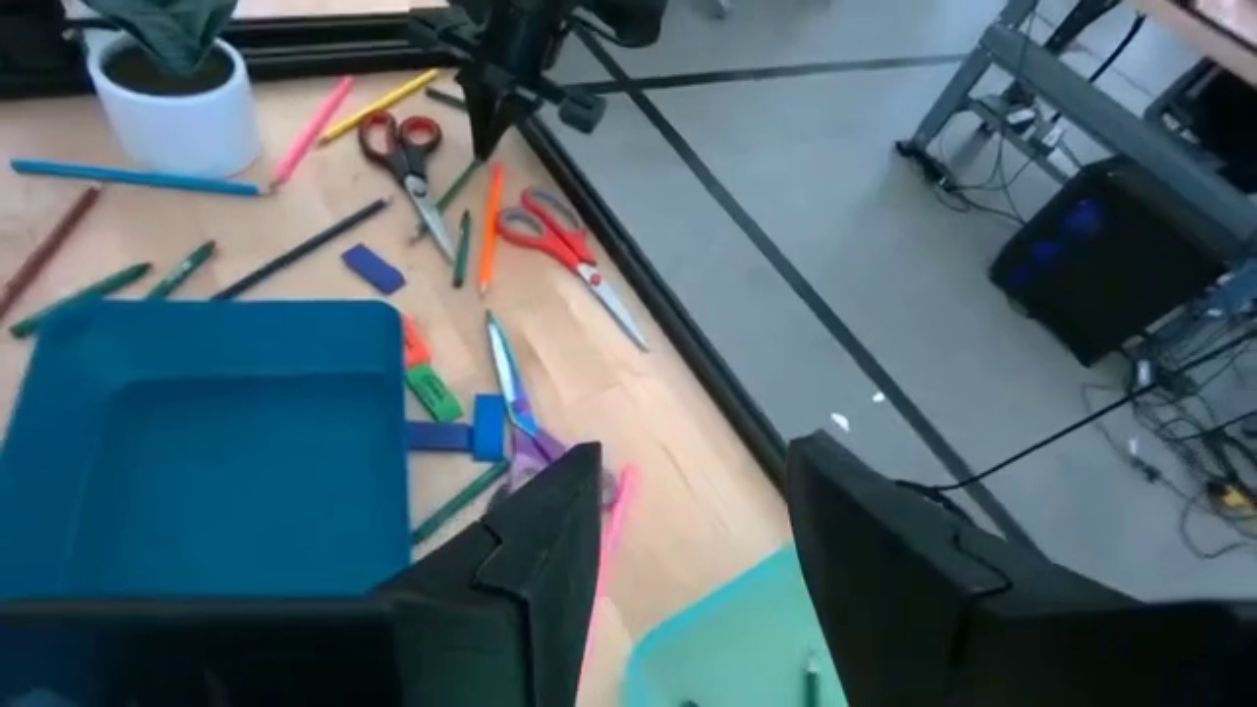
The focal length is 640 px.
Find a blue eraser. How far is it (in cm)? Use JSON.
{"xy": [374, 270], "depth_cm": 49.4}
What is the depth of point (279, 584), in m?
0.355
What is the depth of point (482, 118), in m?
0.570
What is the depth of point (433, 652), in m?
0.039
